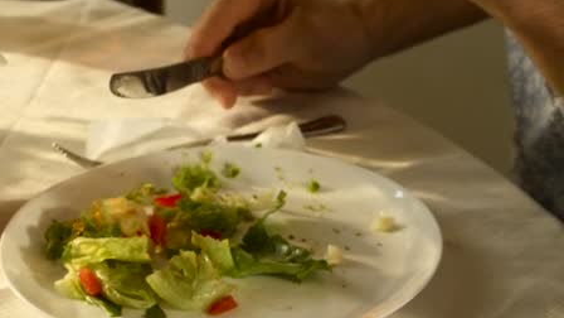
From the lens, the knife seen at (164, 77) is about 1219 millimeters away.
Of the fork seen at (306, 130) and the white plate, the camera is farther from the fork.
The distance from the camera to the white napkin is 1174 millimeters.
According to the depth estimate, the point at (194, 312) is 956 millimeters from the camera.
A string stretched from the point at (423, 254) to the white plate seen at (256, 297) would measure 106 millimeters.
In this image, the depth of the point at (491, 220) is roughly 1051 millimeters.
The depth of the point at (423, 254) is 998 millimeters.
